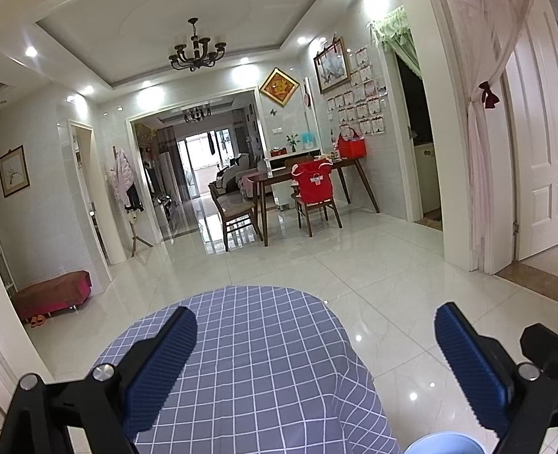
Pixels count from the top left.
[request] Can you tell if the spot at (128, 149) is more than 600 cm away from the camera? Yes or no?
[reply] No.
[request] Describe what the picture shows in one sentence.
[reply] A gripper camera looks over a checked cloth towards a room with a shiny tiled floor, a wooden table with chairs, pictures on the walls and a dark chandelier.
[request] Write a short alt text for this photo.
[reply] A bright tiled home interior seen past a checked cloth and dark gripper fingers.
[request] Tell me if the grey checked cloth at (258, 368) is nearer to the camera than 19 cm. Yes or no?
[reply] No.
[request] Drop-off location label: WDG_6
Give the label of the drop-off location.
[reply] WDG_6
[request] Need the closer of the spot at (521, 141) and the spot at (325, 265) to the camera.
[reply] The spot at (521, 141).
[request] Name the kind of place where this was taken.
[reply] inside a home
